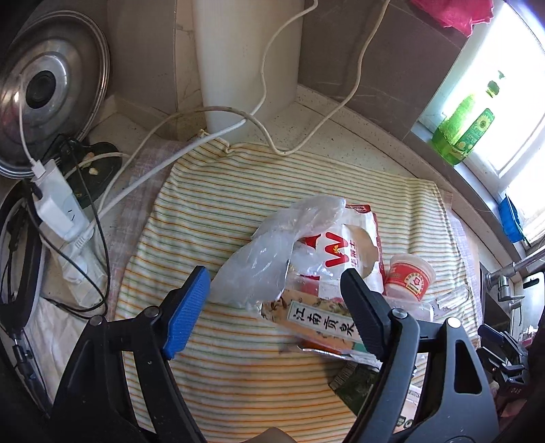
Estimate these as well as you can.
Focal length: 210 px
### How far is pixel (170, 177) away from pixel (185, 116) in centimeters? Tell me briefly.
Around 11.0 cm.

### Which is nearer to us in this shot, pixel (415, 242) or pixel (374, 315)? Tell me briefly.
It's pixel (374, 315).

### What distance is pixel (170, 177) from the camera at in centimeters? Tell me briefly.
Somewhere near 26.0 cm.

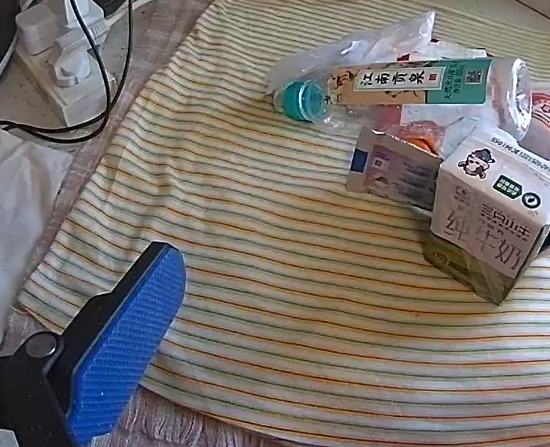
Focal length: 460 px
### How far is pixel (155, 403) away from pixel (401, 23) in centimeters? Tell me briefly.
Around 35.0 cm.

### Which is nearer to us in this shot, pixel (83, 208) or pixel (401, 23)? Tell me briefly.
It's pixel (83, 208).

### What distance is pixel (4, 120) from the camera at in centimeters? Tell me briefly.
Somewhere near 34.8 cm.

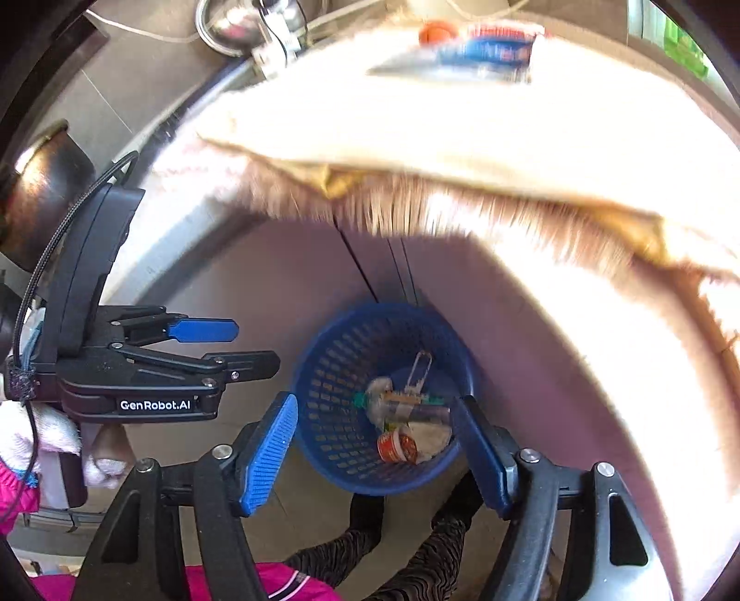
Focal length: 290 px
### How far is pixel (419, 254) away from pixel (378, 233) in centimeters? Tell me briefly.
Around 14.7 cm.

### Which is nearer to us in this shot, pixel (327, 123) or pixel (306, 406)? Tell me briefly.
It's pixel (327, 123).

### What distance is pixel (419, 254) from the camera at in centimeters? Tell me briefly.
Somewhere near 28.2 cm.

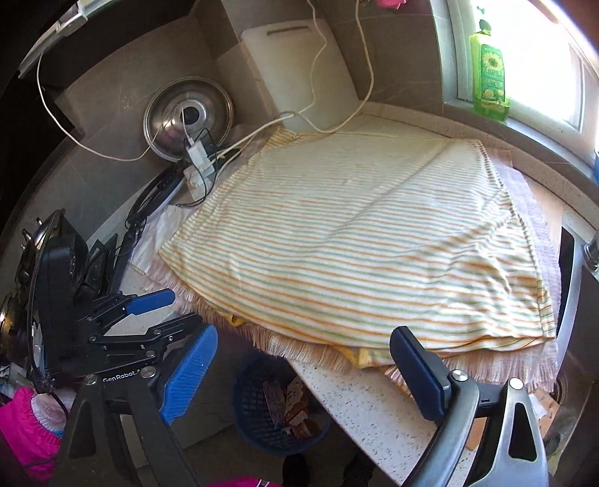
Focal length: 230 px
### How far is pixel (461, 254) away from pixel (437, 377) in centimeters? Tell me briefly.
Around 19.8 cm.

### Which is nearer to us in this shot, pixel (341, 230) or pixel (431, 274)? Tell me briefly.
It's pixel (431, 274).

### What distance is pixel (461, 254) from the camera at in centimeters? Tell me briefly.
Somewhere near 21.0 cm.

